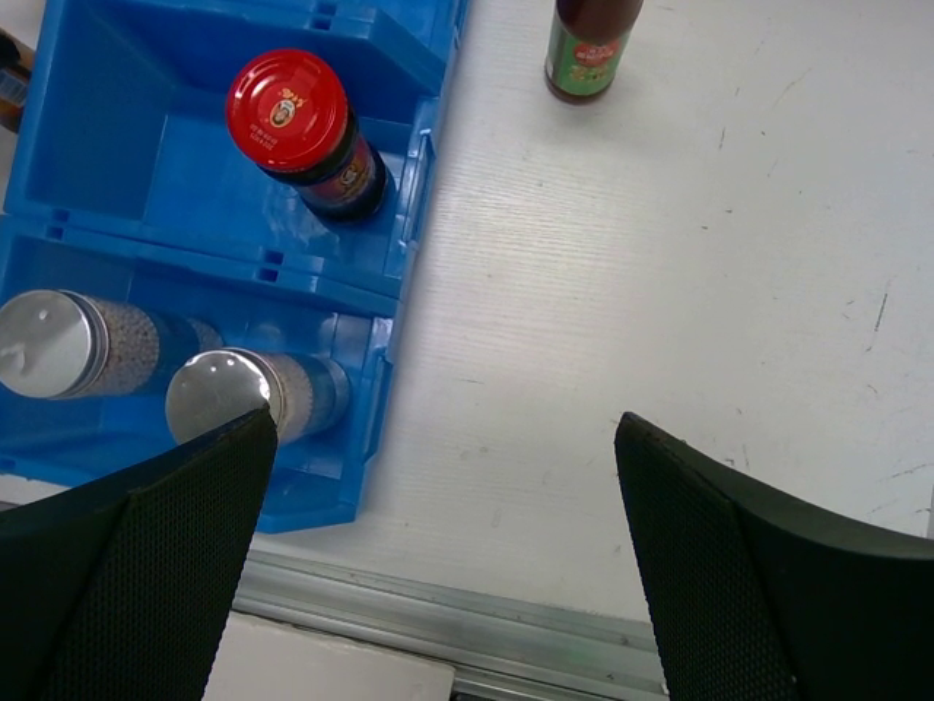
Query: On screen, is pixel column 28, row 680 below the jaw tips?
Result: yes
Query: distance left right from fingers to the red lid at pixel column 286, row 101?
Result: left by 0.092 meters
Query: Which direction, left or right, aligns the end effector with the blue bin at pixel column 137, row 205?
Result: left
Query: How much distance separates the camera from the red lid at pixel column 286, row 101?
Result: 0.305 meters
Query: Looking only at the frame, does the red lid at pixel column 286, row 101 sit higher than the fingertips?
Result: yes
